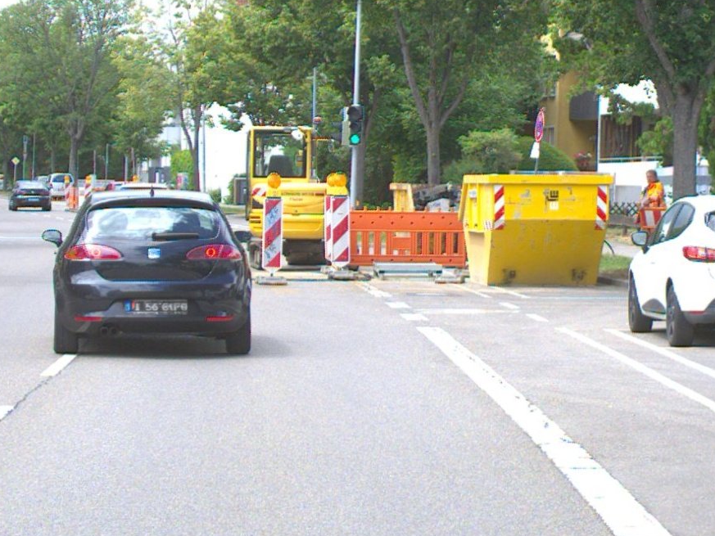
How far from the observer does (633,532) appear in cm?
1249

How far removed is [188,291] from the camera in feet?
77.0

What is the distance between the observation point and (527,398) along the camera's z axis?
20.1 metres

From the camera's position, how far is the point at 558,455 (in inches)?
629

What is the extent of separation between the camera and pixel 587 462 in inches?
609

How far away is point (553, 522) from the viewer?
12865mm

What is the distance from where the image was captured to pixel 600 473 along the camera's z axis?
14911 mm

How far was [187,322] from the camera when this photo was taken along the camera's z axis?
23.5 metres

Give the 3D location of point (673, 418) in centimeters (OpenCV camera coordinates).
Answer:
(210, 99, 1869)

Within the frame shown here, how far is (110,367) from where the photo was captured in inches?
917
